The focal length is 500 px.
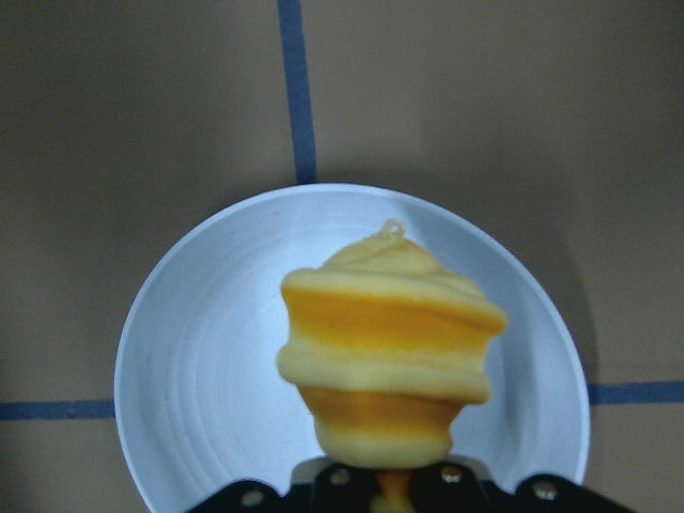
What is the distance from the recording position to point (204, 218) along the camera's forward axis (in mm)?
233

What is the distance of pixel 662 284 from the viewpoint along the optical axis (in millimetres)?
207

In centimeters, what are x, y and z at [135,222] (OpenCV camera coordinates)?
(-10.0, -1.6, 23.9)

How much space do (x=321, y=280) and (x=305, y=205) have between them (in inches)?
3.57

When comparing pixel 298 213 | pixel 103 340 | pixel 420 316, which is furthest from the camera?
pixel 103 340

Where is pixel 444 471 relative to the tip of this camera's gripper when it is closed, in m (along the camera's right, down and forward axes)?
(0.011, -0.008, -0.046)

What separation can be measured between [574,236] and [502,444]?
0.097 m

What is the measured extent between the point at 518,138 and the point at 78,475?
28.0 centimetres

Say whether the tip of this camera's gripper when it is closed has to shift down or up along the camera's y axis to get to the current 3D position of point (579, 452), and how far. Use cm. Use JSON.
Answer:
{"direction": "down", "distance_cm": 2.0}

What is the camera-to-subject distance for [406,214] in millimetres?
196

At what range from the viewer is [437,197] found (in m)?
0.215

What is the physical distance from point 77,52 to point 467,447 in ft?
0.842

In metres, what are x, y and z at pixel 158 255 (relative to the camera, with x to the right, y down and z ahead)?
(-0.089, 0.000, 0.240)

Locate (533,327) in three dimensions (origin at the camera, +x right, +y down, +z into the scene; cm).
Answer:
(7.6, 2.9, 20.0)

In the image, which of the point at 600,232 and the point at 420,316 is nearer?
the point at 420,316

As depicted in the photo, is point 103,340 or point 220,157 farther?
point 103,340

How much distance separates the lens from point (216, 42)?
219mm

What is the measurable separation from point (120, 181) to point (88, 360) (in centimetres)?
9.5

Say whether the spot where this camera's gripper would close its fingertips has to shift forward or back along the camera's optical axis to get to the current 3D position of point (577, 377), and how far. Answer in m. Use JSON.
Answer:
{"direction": "forward", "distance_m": 0.031}

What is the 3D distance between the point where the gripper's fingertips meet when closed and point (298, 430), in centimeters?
9.1

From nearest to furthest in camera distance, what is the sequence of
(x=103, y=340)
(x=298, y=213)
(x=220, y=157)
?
(x=298, y=213) < (x=220, y=157) < (x=103, y=340)

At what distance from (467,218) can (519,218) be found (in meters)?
0.022

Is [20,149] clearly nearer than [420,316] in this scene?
No

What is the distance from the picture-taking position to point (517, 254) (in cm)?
21.4

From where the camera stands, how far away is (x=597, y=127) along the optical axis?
201mm

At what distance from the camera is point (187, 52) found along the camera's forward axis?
8.71 inches

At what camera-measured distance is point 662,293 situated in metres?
0.208
